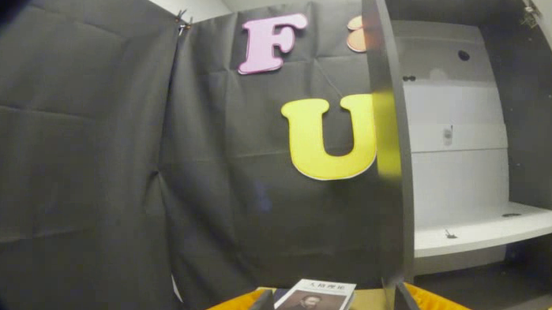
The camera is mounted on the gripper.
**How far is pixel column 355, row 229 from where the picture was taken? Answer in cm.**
76.4 centimetres.

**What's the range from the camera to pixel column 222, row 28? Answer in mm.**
1031 millimetres.

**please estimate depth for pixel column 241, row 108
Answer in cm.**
94.6 centimetres.

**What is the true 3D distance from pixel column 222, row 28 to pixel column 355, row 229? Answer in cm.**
112.0 centimetres.

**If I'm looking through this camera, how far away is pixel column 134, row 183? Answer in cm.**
82.5 centimetres.

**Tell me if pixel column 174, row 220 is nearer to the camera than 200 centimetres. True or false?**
True.

